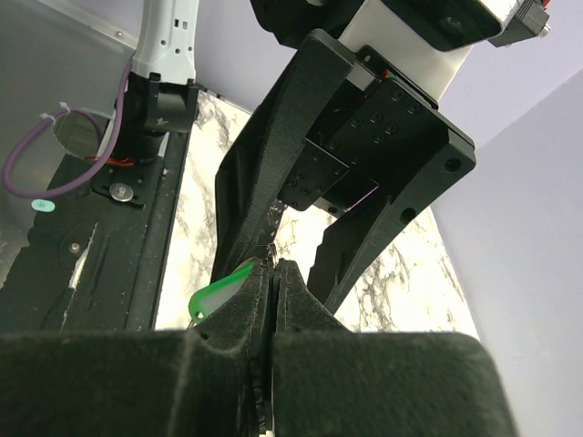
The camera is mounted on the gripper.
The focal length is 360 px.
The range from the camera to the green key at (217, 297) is 0.157 m.
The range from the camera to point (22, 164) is 0.432 m.
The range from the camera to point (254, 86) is 0.782 m.
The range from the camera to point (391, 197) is 0.176 m.
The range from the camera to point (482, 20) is 0.130 m.
